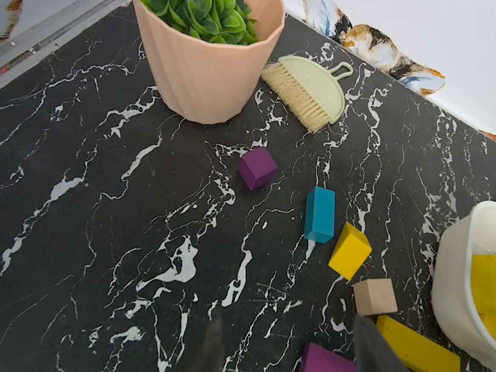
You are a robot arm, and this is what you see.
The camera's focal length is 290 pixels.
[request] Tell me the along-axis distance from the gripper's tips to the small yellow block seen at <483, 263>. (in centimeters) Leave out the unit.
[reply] 17.3
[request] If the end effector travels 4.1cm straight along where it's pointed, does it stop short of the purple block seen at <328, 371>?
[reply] yes
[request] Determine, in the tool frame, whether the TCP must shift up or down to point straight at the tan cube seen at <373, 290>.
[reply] down
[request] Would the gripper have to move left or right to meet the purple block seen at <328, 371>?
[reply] right
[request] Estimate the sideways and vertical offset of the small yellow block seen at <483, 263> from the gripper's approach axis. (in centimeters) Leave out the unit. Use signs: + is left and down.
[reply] [-21.2, 13.5]
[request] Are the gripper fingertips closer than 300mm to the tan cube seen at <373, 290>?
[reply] yes
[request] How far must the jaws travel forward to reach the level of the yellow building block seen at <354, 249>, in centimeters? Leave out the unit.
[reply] 17.1
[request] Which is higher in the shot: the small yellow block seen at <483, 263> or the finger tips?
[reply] the small yellow block seen at <483, 263>
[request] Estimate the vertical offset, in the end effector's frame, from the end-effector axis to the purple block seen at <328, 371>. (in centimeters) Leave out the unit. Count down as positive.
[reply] 16.6
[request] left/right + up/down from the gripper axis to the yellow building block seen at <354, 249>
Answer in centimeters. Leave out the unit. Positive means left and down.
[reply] [-6.7, 11.4]
